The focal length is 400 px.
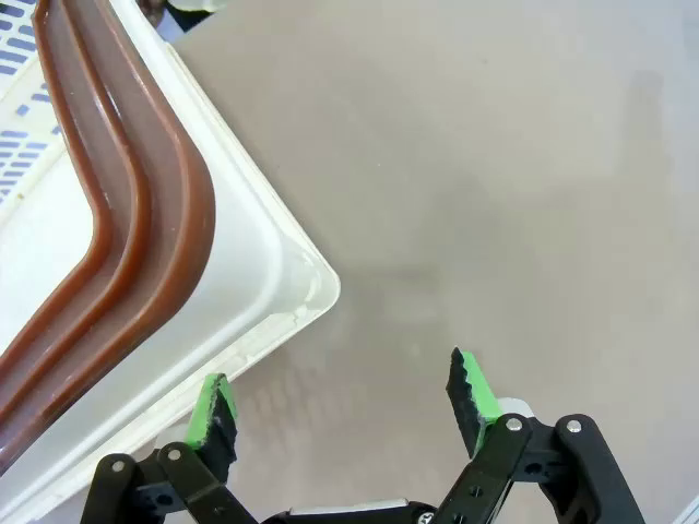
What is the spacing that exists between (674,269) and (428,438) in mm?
229

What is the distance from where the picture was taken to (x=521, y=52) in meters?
0.259

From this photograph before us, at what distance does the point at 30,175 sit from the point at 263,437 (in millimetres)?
288

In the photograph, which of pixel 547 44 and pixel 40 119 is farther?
pixel 547 44

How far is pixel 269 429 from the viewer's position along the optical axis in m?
0.247

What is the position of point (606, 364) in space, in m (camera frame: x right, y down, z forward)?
(0.181, 0.067, 0.232)

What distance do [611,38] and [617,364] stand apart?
0.915 feet

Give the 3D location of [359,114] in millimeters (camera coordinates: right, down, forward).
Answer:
(8, -108, 263)

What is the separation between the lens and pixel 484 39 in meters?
0.263

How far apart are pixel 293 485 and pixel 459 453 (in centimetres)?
11.4

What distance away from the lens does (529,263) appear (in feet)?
0.800

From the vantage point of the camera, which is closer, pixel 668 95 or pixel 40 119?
pixel 40 119

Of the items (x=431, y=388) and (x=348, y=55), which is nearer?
(x=431, y=388)

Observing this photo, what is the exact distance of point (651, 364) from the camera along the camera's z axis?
228 millimetres

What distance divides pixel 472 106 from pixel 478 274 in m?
0.120

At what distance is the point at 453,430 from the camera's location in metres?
0.237

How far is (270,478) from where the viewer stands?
0.243 m

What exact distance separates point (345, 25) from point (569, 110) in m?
0.186

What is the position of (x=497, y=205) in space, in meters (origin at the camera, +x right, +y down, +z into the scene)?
(0.099, -0.042, 0.249)

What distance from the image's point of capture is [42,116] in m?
0.218

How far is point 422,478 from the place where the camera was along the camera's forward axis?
235 millimetres
